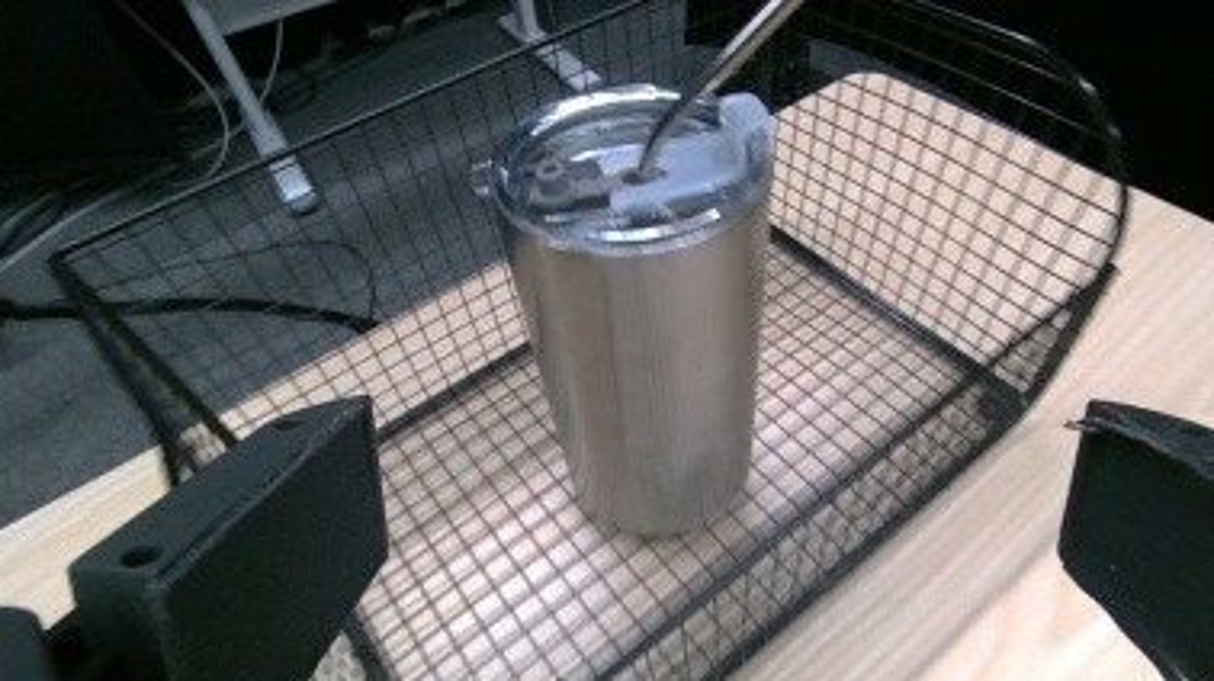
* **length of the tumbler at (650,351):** 7.0 inches
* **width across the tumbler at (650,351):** 3.0 inches
